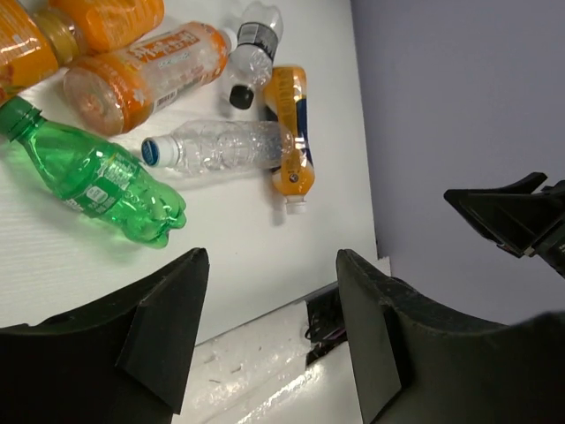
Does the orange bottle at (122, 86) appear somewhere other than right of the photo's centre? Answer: yes
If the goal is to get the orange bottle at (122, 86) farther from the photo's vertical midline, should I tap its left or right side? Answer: right
